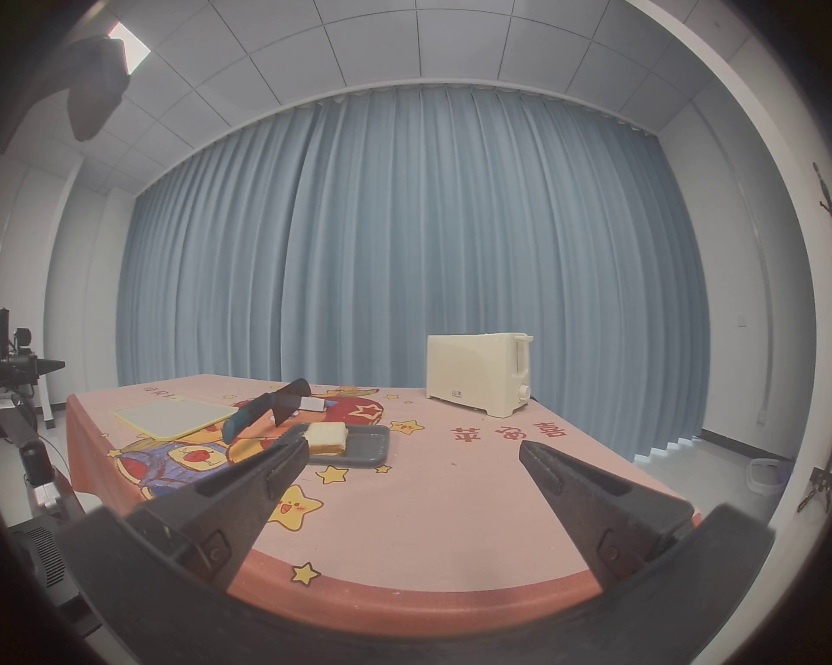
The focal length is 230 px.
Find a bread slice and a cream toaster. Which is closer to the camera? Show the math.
Bread slice: pixel (327, 437), depth ~ 26.2 cm
Cream toaster: pixel (472, 370), depth ~ 43.6 cm
Depths: 26.2 < 43.6
Answer: bread slice
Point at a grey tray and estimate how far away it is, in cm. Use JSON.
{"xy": [368, 442], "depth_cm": 29.9}
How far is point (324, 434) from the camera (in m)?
0.27
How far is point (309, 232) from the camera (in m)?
1.19
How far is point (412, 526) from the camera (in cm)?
15.0
